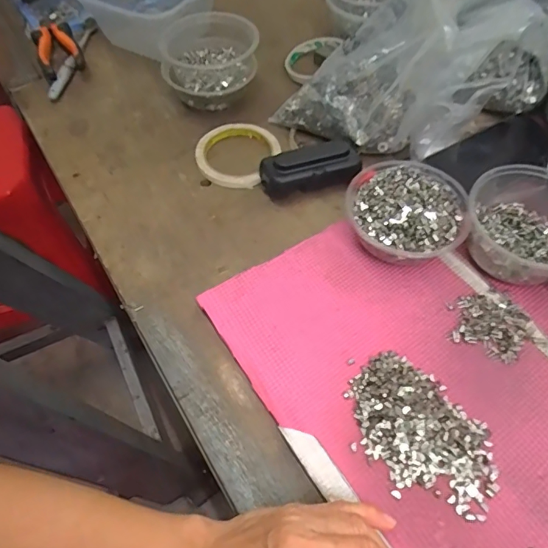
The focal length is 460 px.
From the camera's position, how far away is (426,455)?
34.4 centimetres

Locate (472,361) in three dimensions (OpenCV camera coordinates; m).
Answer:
(0.169, 0.075, 0.391)

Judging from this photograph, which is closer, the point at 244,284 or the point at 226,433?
the point at 226,433

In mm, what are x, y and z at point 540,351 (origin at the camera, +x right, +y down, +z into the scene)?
(229, 66, 393)

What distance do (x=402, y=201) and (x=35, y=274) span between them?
0.62 meters

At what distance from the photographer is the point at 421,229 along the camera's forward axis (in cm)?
41.5

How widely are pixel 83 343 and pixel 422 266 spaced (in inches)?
36.67

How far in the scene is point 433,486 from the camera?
33.5 centimetres

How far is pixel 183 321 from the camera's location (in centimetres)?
42.4

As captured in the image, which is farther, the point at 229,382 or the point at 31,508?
the point at 229,382

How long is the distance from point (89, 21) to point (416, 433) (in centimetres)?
67.8

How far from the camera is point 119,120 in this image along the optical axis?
57.1cm

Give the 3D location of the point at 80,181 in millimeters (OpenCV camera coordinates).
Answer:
(-220, -105, 520)

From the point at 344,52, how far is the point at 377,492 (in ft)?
1.54

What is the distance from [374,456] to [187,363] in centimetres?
17.2

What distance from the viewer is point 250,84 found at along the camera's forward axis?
1.853 ft

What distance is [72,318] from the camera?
0.97 meters

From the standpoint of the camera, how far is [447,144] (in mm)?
503

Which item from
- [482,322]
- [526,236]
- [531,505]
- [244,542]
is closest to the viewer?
[244,542]

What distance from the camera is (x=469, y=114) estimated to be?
476 millimetres

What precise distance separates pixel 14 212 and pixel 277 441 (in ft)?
2.48

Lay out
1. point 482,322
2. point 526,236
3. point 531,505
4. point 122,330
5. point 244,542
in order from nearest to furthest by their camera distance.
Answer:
point 244,542 < point 531,505 < point 482,322 < point 526,236 < point 122,330
